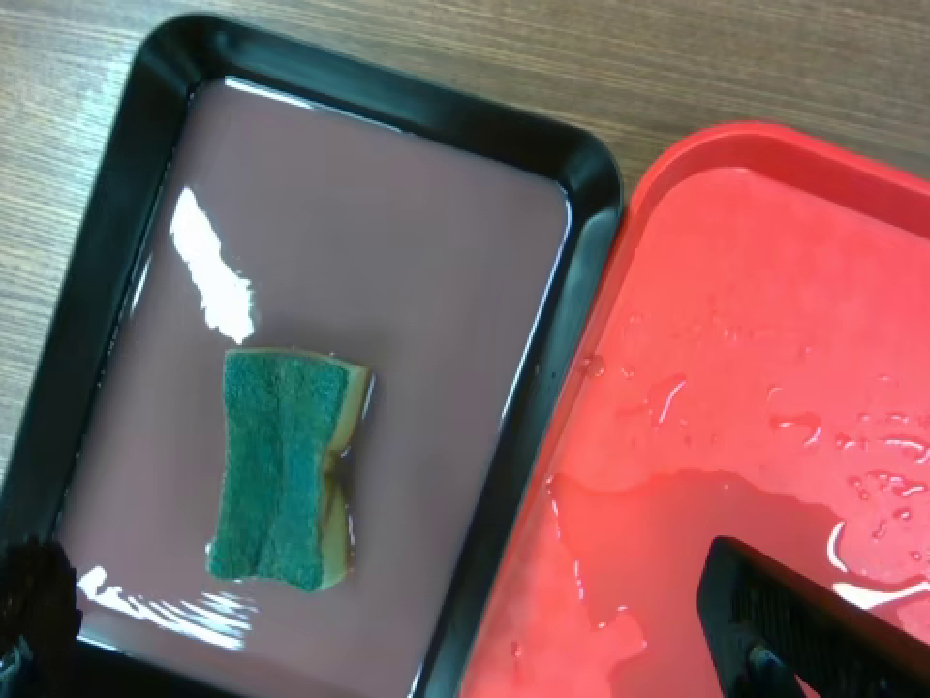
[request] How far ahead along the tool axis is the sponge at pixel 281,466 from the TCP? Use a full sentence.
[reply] Measured along the approach axis, the fingertips are short of the sponge at pixel 281,466 by 12.8 cm.
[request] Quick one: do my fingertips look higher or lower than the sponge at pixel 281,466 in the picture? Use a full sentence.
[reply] In the picture, the fingertips appear lower than the sponge at pixel 281,466.
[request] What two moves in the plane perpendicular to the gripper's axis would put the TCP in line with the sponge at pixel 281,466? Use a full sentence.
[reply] Aligning the claw with the sponge at pixel 281,466 in the gripper's frame takes 4.1 cm to the left and 7.5 cm down.
